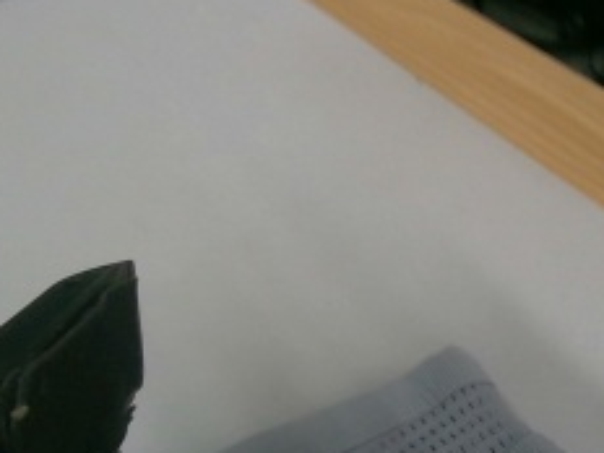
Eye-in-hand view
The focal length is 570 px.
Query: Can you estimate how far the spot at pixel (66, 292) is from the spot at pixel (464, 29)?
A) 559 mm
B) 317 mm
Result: B
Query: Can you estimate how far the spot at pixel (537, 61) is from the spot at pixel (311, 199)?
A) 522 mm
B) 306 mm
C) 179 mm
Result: C
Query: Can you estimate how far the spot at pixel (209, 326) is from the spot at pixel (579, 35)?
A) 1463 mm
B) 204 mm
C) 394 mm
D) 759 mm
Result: A
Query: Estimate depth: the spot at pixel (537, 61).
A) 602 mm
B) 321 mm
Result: B
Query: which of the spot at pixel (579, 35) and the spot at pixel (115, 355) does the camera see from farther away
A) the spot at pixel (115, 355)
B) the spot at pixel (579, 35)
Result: B
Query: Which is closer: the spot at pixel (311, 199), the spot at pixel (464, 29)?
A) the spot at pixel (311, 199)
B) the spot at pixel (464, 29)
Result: A
